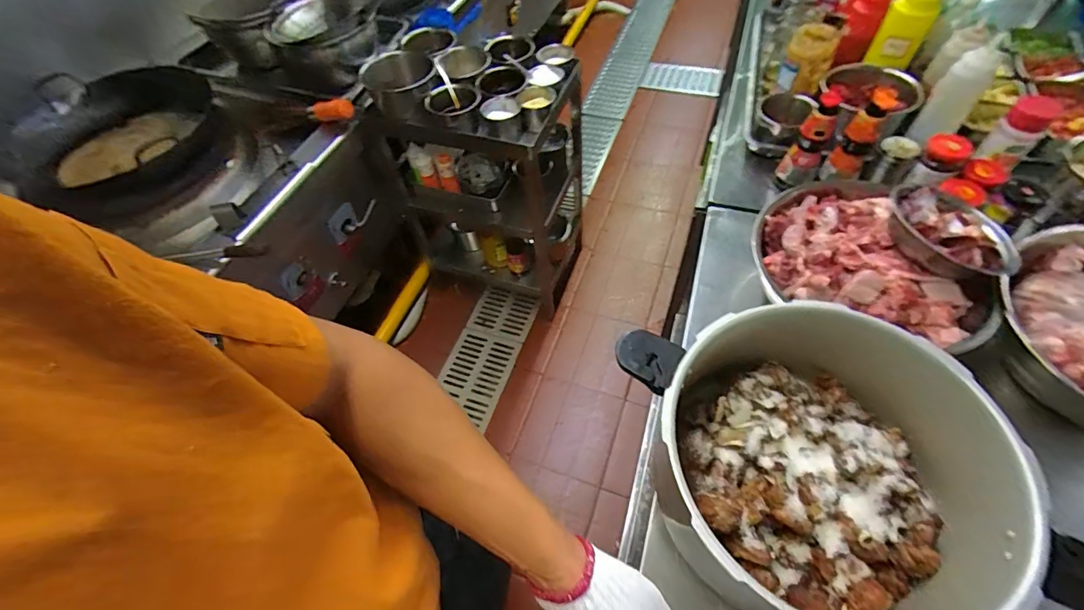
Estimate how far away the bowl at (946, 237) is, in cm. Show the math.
Edge pixels: (889, 196), (1020, 266)
Real size: about 21.8 cm
Apparent size = sqrt((1020 - 889)^2 + (266 - 196)^2) = 149 px
Focal length: about 460 px
Depth = focal length * real size / apparent size = 460 * 21.8 / 149 = 67.3 cm
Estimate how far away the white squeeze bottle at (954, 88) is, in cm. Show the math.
Edge pixels: (999, 33), (921, 144)
Real size: about 24.6 cm
Apparent size = sqrt((999 - 921)^2 + (144 - 33)^2) = 136 px
Depth = focal length * real size / apparent size = 460 * 24.6 / 136 = 83.2 cm
